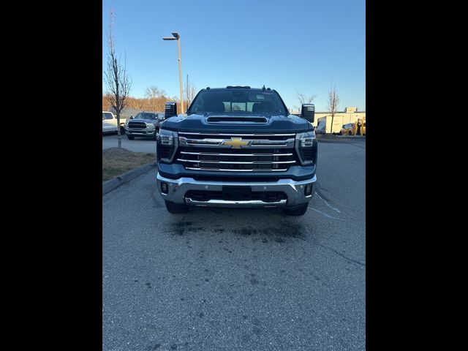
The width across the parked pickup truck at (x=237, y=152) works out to 2.05 m.
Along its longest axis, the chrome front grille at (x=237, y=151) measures 1.50 m.
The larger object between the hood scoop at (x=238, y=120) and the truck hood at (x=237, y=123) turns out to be the truck hood.
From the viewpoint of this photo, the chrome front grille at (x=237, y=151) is 3.39 m away.
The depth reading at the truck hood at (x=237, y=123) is 3.47 m.
